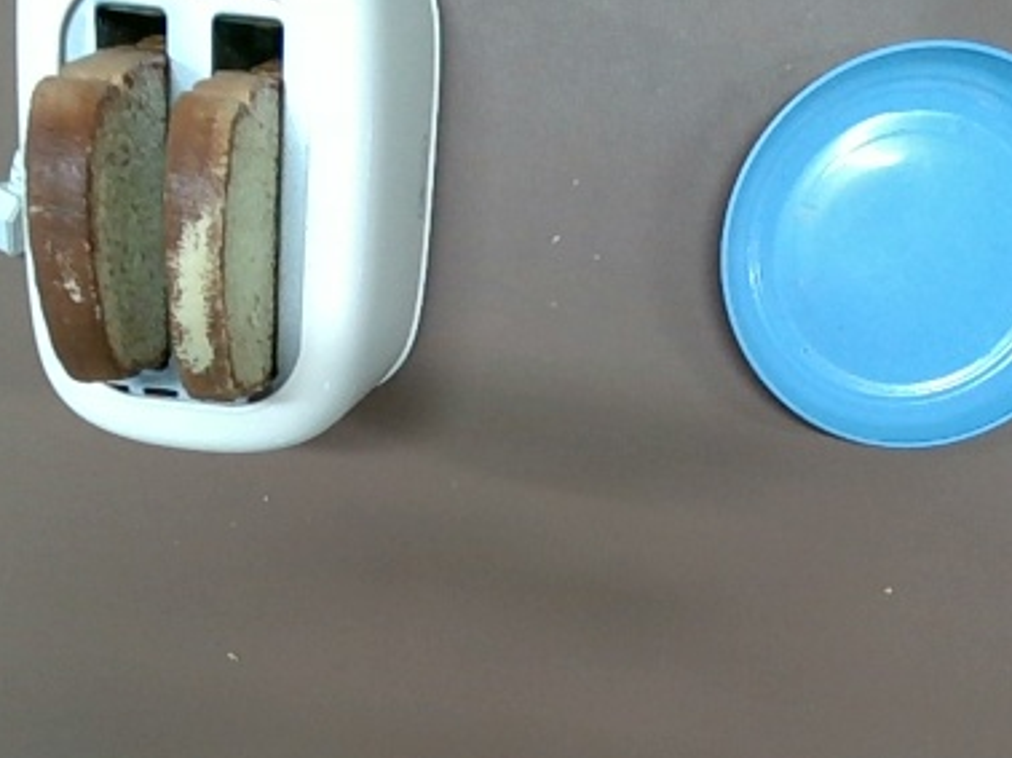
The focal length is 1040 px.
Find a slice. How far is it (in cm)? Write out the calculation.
Position in the image: (97, 113)
Endpoints: (96, 52), (96, 379)
Apparent size = 379 - 52 = 327 px
Real size ≈ 10.4 cm
Distance from the camera = focal length * real size / apparent size = 1040 * 10.4 / 327 = 33.1 cm
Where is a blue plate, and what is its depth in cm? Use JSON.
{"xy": [924, 226], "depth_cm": 52.1}
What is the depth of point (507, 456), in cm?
56.5
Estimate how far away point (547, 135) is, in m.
0.52
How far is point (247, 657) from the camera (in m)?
0.60
